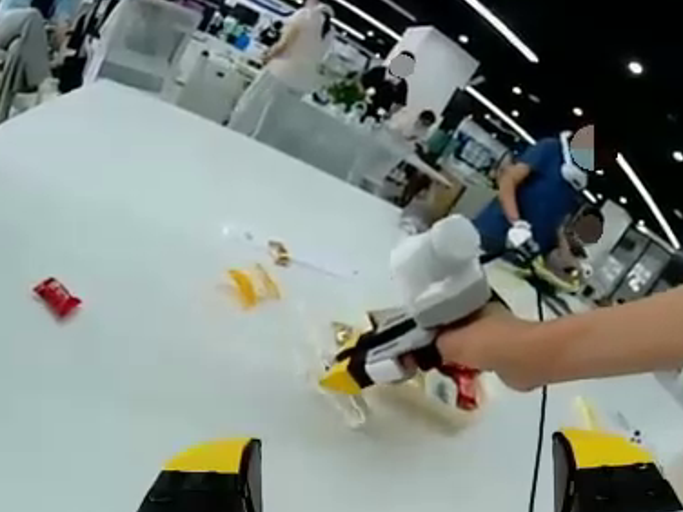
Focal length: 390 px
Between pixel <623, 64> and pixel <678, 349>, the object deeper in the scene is pixel <623, 64>.
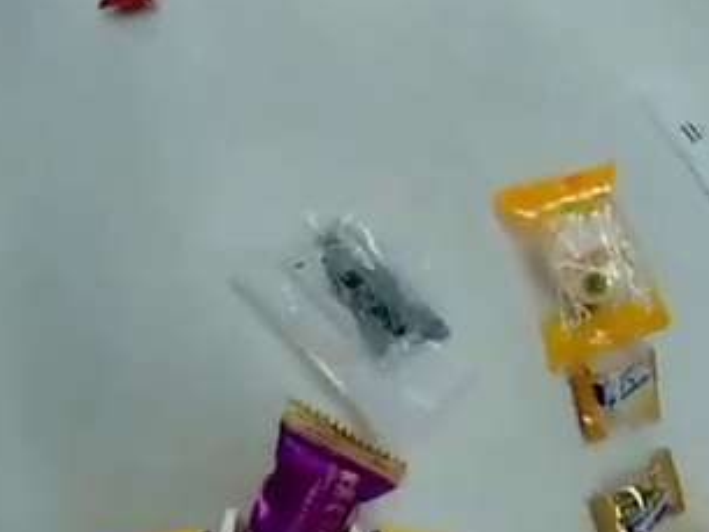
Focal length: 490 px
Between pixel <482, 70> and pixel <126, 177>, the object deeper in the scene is pixel <482, 70>.
